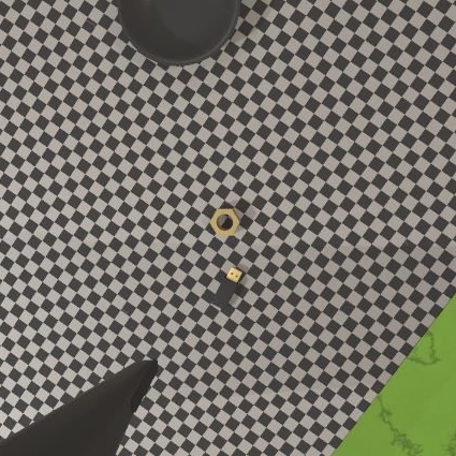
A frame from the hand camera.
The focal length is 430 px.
what's the forward distance to the USB stick from the fingertips along the gripper's pointing direction
(Unit: centimetres) Round it.
28
To line the hand up with the nut, how far left or right, and how far up or down, in centimetres? Round it. Positive means right and down.
-6, -1
What distance lies between the bowl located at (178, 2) and the tips of the gripper, in centimetres? Round it.
38
Need the left-right offset of the USB stick wrt the fingertips. (Unit: centimetres) Round it. Count right as positive.
-5
what's the forward distance to the nut from the fingertips along the gripper's pointing direction
(Unit: centimetres) Round it.
28
